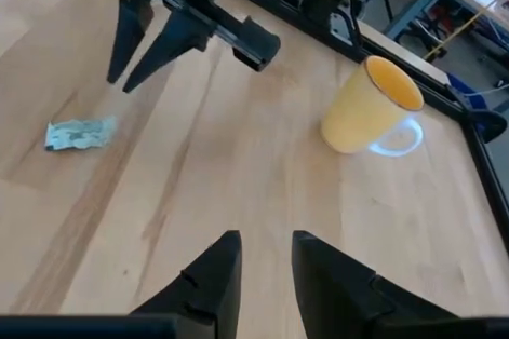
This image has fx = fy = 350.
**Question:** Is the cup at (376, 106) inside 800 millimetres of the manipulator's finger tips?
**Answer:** yes

